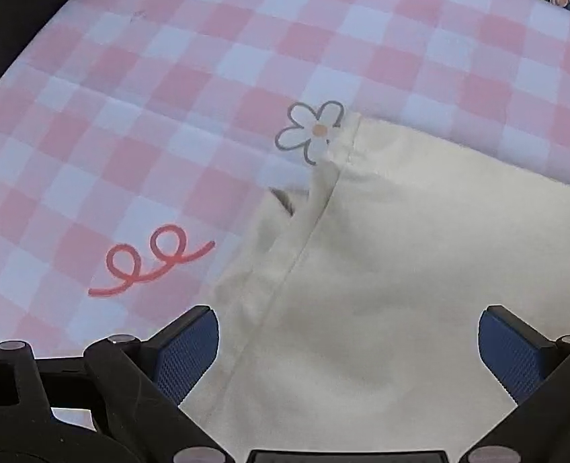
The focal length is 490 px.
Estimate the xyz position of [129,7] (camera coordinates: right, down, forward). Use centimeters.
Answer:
(-10.4, -14.2, 29.2)

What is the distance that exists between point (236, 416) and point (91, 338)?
7.4 cm

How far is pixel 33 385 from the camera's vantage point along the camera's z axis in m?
0.071

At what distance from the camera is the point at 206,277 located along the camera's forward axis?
217 millimetres

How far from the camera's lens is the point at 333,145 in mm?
236

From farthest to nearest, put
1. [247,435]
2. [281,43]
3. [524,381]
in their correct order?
1. [281,43]
2. [247,435]
3. [524,381]

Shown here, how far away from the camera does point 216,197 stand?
23.2 cm

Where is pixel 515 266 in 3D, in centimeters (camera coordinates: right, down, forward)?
(10.0, 1.6, 20.3)

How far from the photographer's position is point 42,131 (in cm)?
26.0

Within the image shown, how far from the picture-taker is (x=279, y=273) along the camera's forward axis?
21.4cm

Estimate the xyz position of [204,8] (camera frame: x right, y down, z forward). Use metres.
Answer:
(-0.052, -0.134, 0.283)

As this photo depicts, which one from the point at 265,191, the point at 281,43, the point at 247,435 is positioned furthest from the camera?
the point at 281,43

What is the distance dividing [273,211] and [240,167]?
28 mm

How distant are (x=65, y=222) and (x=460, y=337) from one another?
19.2cm

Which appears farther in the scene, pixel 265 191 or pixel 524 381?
pixel 265 191

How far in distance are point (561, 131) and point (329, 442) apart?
188mm

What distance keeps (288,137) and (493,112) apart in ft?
0.345

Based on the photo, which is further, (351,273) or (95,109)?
(95,109)

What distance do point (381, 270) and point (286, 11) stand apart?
0.163 meters

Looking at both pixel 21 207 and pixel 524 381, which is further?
pixel 21 207

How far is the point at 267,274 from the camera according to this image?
21.5 cm

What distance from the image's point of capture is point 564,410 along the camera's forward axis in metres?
0.062

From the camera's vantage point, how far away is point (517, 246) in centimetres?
20.6
